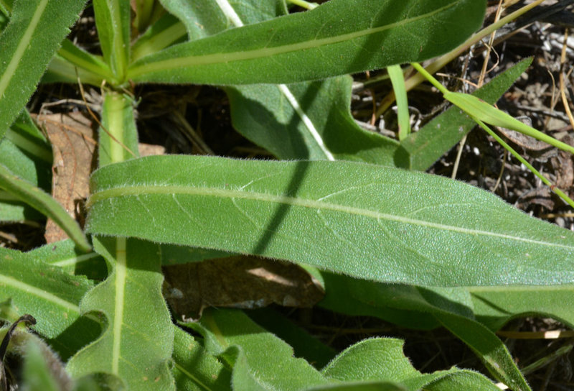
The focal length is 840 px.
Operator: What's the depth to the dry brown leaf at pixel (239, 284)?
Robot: 20.2 centimeters
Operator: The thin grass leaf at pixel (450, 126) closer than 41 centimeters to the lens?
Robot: yes
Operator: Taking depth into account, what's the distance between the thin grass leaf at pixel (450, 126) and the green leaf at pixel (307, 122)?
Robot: 3.5 centimeters
